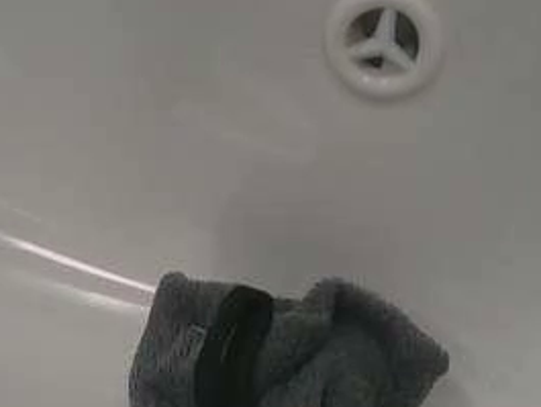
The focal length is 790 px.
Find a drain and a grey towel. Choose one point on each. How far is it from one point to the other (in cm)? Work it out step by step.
Drain: pixel (382, 31), depth ≈ 18.1 cm
Grey towel: pixel (350, 399), depth ≈ 18.6 cm
Offset in the image plane ≈ 8.6 cm
Depth offset = 18.6 - 18.1 = 0.5 cm
Straight-line distance = sqrt(offset in the image plane^2 + depth offset^2) = sqrt(8.6^2 + 0.5^2) = 8.6 cm
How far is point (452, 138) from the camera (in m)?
0.189
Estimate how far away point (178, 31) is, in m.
0.200
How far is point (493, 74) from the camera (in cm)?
17.9
